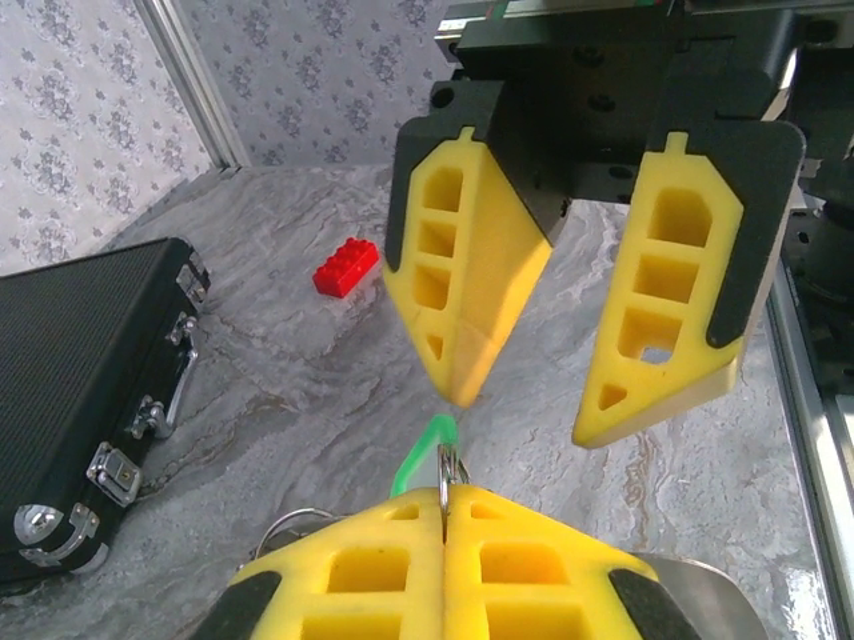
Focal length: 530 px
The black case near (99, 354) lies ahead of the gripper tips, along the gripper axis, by 10.1 in.
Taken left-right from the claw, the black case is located 9.7 in left.
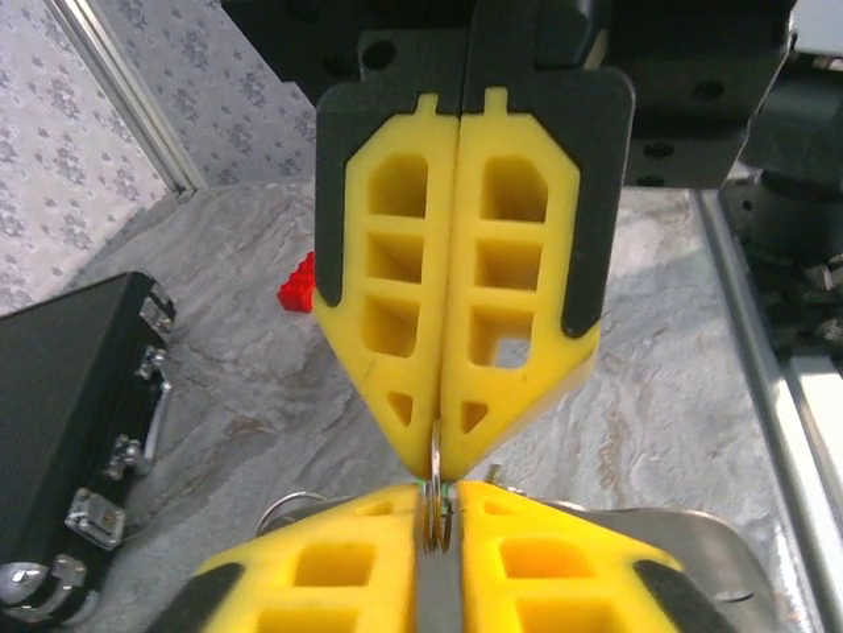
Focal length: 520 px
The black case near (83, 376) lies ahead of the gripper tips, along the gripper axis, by 10.0 in.
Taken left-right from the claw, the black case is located 10.3 in left.
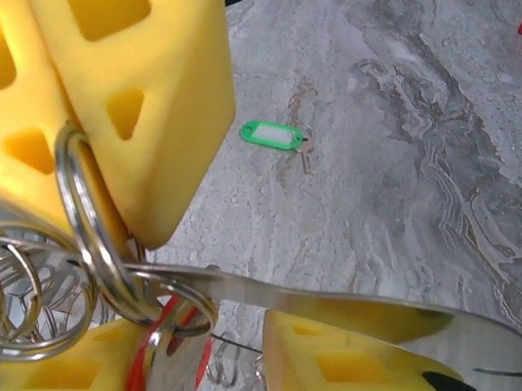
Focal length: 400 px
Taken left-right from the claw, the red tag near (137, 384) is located 0.5 in left.
